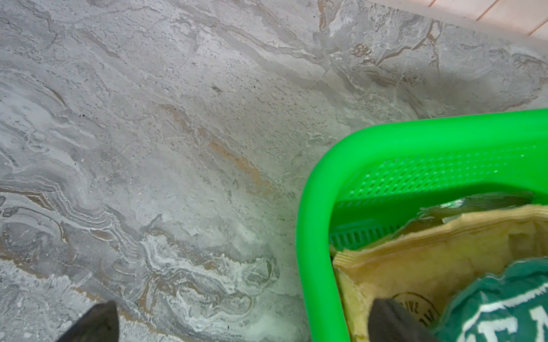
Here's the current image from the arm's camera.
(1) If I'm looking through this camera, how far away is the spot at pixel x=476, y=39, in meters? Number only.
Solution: 0.360
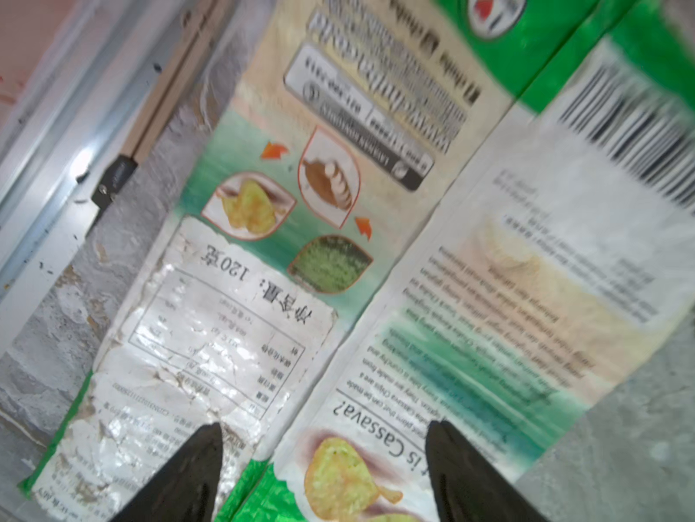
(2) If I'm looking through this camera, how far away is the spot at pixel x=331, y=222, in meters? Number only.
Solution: 0.118
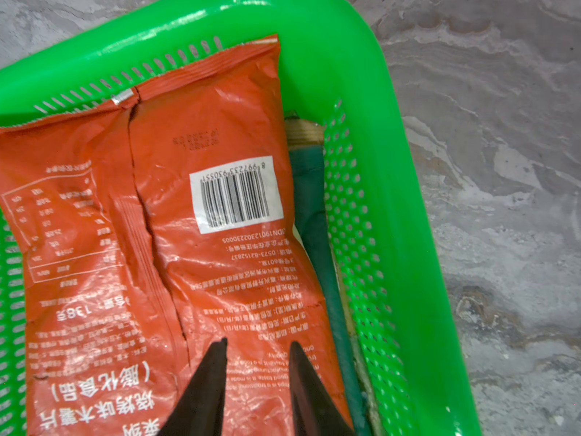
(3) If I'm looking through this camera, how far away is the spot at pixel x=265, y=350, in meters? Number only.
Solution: 0.133
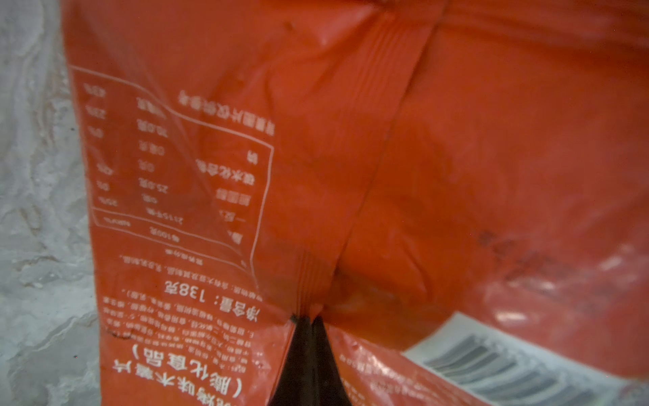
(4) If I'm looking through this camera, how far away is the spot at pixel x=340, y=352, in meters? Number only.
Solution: 0.072
